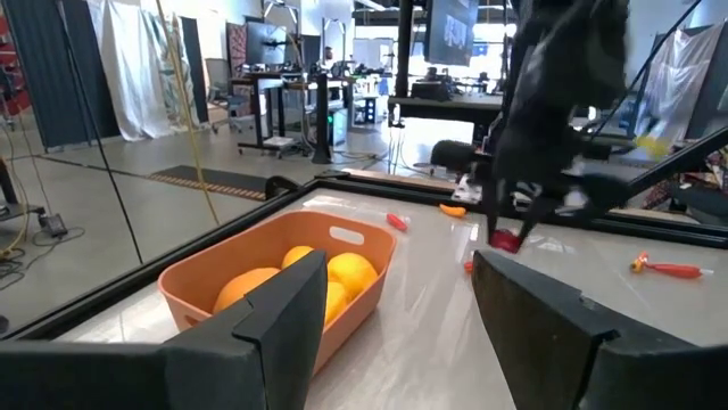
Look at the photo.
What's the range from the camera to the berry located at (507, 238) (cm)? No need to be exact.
40
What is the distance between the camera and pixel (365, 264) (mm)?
394
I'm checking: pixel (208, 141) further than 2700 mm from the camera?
Yes
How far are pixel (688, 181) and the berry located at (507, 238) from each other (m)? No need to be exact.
2.75
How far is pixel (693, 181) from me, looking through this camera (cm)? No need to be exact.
234
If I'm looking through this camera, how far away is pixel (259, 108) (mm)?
4566
